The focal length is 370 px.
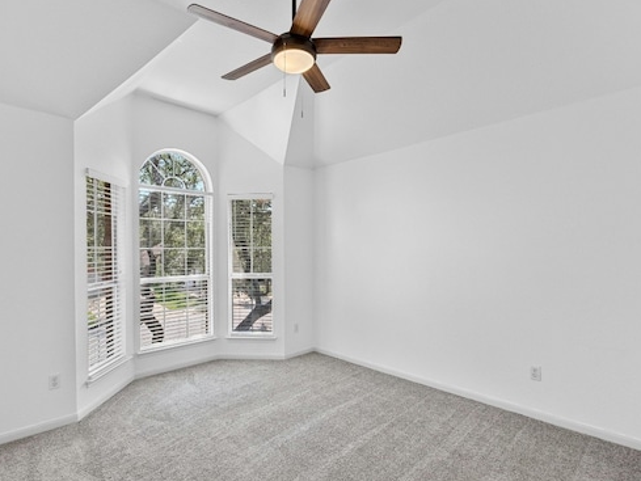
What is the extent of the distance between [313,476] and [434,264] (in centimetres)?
235

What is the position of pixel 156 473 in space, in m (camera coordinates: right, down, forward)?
(-1.03, 1.47, 2.19)

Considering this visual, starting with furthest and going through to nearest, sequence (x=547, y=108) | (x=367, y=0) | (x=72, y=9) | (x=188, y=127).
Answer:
(x=188, y=127) → (x=547, y=108) → (x=367, y=0) → (x=72, y=9)

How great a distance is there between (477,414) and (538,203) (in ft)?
5.99

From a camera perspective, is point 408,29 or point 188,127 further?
point 188,127

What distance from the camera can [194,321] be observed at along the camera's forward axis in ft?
14.5

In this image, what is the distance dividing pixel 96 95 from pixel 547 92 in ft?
11.3

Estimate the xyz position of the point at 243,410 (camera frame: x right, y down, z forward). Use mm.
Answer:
(-682, 1488, 3123)

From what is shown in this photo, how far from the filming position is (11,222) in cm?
253

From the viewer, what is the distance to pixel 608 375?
283cm

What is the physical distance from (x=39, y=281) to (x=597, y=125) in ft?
14.2

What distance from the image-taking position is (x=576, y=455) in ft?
8.50

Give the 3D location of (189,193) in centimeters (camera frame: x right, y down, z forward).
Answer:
(-162, -57, 442)

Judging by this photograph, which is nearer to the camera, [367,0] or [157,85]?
[367,0]

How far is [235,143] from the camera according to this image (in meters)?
4.66

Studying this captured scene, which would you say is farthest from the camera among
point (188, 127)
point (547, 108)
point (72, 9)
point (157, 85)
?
point (188, 127)

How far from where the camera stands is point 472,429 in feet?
9.64

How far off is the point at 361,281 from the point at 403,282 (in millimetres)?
578

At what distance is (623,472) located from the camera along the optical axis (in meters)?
2.41

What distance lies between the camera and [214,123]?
4671 mm

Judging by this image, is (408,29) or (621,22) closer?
(621,22)

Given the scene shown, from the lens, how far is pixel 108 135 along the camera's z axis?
3.43 meters

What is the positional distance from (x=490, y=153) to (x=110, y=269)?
3756mm
